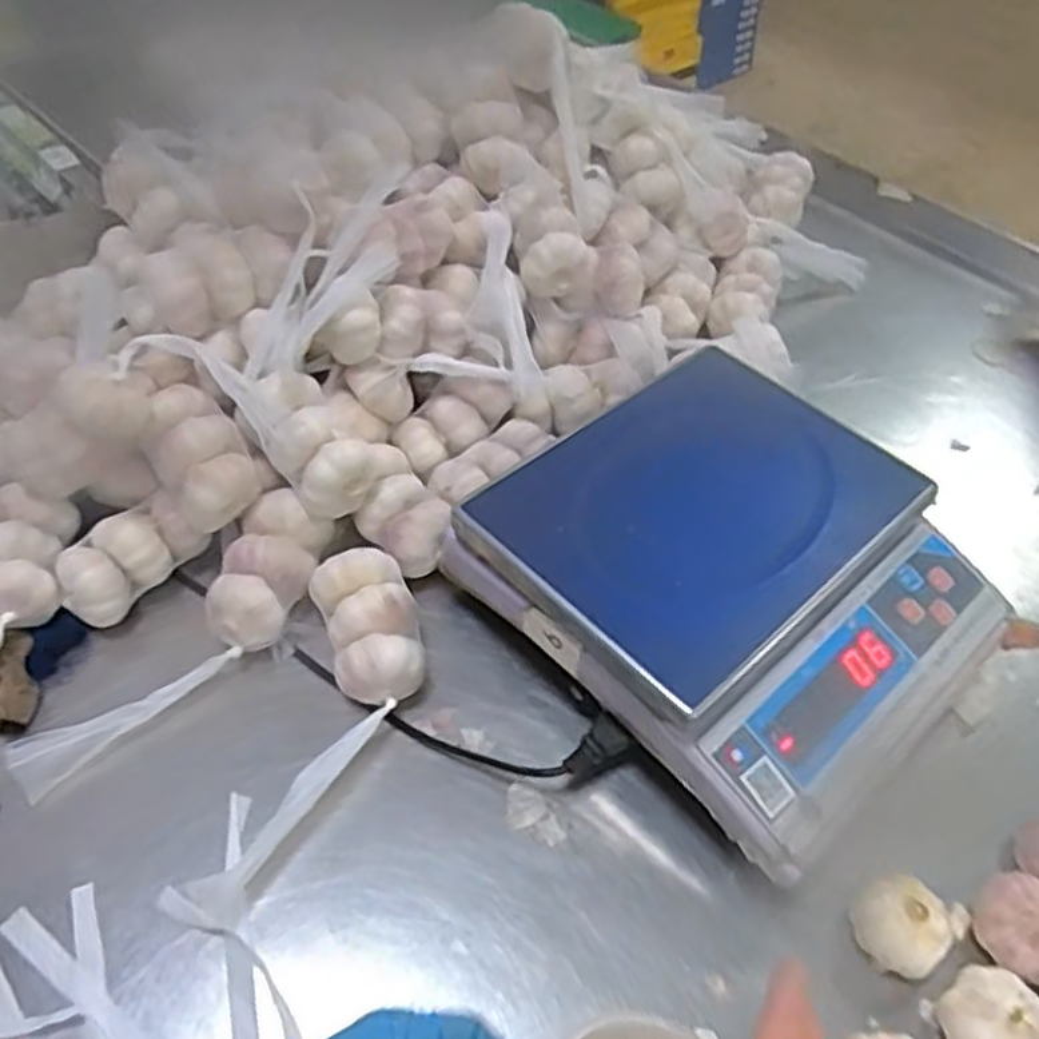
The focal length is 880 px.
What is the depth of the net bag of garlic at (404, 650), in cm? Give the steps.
Endpoints: (393, 558), (211, 933)
Actual span ≈ 26.5 cm
Span in pixels = √((393 − 211)² + (933 − 558)²) = 417 px
Depth = focal length × actual span / span in pixels = 880 × 26.5 / 417 = 55.9 cm
